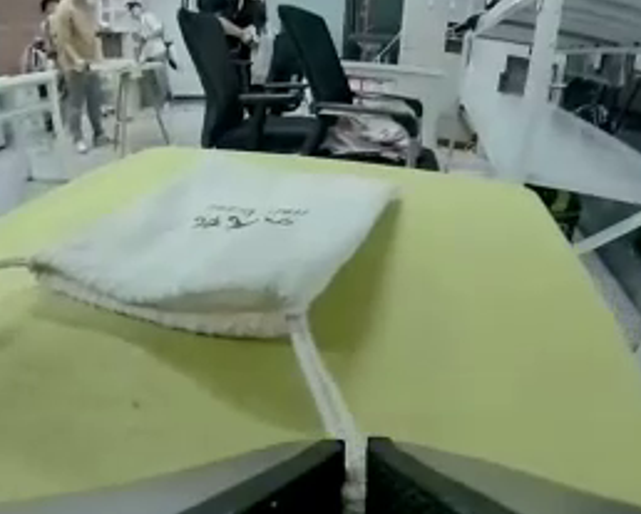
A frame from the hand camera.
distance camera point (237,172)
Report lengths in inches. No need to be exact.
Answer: 18 in
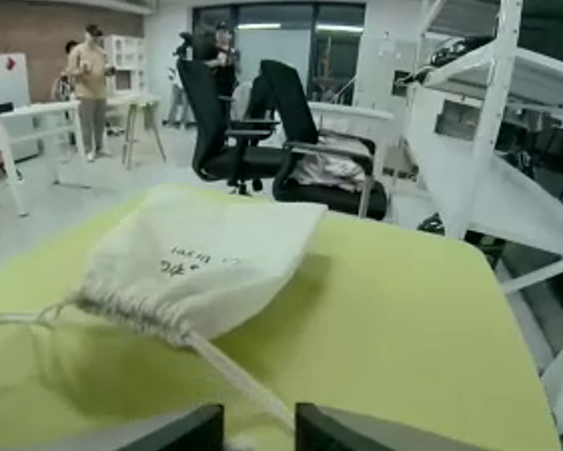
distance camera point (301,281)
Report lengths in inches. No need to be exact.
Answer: 13 in
